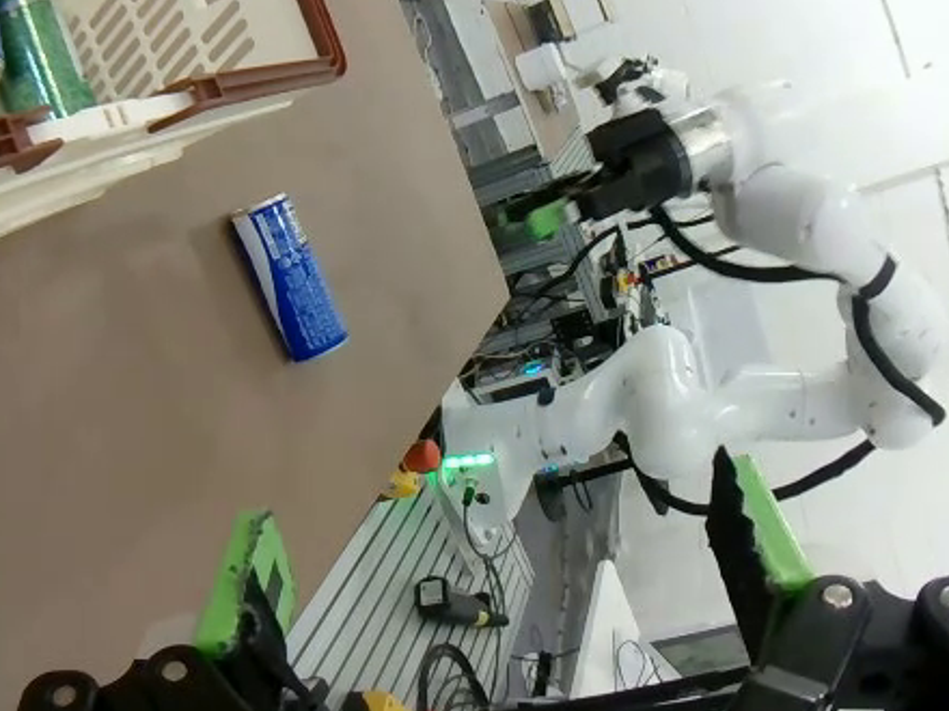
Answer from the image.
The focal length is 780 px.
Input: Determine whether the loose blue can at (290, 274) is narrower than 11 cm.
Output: Yes.
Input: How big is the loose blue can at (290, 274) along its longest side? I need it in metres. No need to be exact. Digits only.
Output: 0.13
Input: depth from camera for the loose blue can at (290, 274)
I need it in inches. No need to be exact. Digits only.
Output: 24
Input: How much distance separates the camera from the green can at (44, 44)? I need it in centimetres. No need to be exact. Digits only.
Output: 40
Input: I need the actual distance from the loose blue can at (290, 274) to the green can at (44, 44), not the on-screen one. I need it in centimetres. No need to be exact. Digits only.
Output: 27
